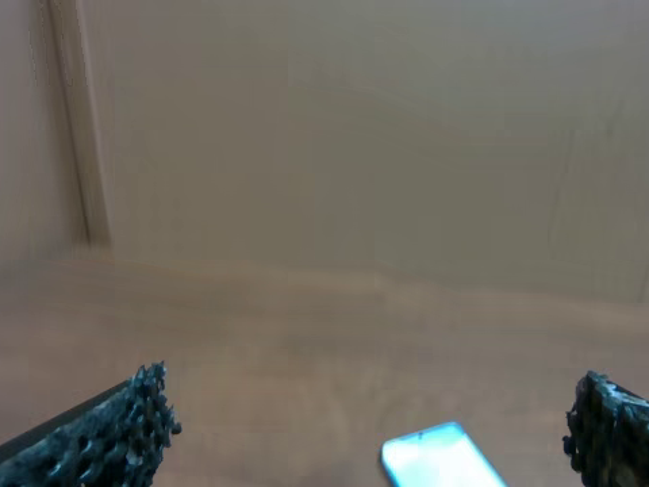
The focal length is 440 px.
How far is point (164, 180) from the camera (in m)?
0.648
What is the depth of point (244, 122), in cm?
60.4
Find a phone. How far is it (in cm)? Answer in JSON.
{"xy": [433, 457], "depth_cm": 34.3}
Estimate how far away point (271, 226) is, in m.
0.654
